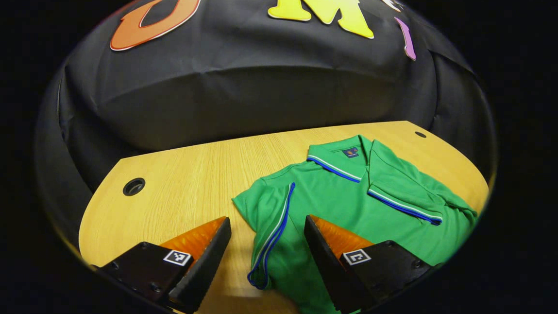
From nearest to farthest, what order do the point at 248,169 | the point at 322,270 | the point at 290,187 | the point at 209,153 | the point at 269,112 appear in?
the point at 322,270 → the point at 290,187 → the point at 248,169 → the point at 209,153 → the point at 269,112

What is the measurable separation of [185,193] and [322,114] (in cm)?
36.8

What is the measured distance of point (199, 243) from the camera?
0.277 ft

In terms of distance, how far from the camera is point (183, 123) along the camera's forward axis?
0.296 metres

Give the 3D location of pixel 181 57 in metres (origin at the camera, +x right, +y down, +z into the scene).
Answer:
(-0.198, -0.239, 0.209)

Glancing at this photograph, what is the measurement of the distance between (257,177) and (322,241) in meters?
0.154

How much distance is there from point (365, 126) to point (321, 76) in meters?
0.216

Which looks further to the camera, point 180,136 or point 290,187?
point 180,136

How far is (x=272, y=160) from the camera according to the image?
0.879ft

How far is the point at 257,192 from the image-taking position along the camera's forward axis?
0.654ft

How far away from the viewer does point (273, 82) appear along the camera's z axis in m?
0.304

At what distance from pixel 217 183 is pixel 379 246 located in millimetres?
218

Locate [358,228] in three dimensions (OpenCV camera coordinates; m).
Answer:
(0.092, 0.091, 0.142)

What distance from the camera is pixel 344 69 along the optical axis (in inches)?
12.63

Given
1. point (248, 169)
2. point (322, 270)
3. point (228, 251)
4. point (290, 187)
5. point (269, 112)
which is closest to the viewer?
point (322, 270)

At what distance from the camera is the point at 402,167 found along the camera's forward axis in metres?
0.228

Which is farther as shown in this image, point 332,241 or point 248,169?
point 248,169

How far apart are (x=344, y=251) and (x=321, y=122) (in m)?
0.371

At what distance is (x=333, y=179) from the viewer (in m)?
0.222

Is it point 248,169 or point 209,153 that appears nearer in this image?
point 248,169

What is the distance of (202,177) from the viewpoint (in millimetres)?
230

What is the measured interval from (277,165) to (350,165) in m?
0.123

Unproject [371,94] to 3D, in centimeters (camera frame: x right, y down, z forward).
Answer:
(29.2, -22.3, 38.8)
